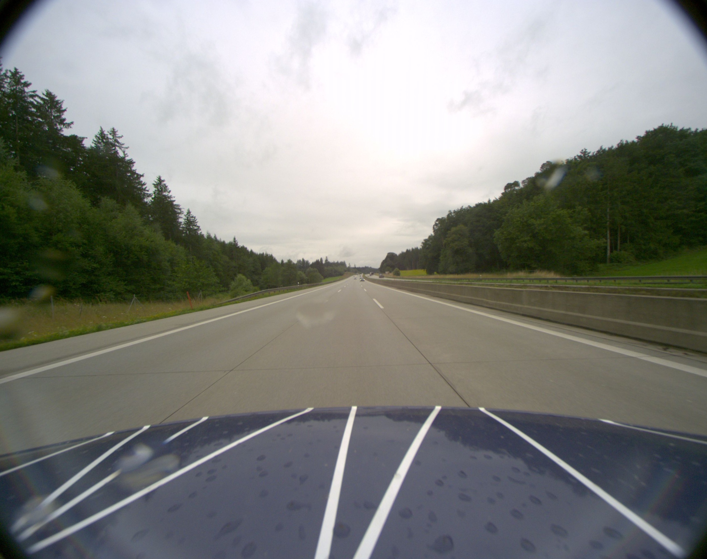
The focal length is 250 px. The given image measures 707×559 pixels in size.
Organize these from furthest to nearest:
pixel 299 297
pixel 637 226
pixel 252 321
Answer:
pixel 637 226, pixel 299 297, pixel 252 321

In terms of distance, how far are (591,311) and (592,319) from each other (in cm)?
23

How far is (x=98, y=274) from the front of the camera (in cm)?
2738

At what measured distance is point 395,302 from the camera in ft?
52.4

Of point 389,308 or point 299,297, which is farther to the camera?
point 299,297

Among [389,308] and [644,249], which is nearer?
[389,308]

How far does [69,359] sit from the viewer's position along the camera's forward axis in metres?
5.97

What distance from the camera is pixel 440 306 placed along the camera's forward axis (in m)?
13.5

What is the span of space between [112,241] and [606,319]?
43820 millimetres

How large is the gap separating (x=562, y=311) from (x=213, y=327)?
12.0 m

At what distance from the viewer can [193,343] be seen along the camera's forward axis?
7.07 metres

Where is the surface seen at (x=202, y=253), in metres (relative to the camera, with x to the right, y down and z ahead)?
(-45.31, -8.65, 73.72)

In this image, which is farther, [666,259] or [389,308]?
[666,259]

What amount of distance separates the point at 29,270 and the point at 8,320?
14.8 metres

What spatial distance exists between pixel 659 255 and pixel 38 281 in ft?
338

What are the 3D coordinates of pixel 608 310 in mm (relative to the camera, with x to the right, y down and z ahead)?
(6386, 711, 6244)

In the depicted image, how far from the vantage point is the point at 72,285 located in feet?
79.1

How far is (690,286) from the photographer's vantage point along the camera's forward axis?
17540 mm

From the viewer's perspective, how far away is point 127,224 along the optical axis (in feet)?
110

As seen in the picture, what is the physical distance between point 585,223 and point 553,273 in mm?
27235

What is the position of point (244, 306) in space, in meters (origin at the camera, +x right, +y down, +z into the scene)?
(-7.70, 1.68, 17.31)

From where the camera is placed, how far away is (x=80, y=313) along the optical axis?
14.3 metres

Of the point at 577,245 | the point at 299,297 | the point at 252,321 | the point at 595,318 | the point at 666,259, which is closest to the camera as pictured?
the point at 595,318
